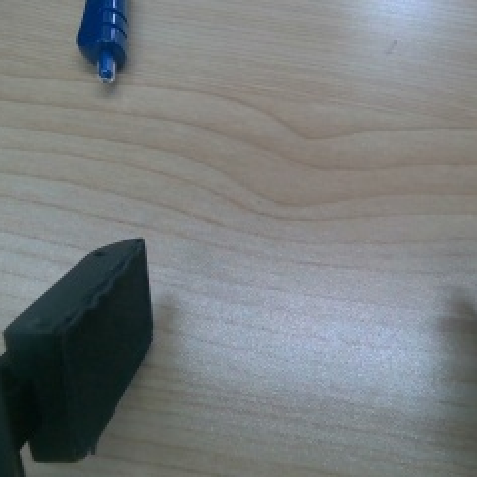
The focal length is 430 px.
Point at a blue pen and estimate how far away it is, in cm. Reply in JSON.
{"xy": [102, 34], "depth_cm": 14.1}
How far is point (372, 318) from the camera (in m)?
0.10
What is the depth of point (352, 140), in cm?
13.1
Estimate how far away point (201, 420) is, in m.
0.10
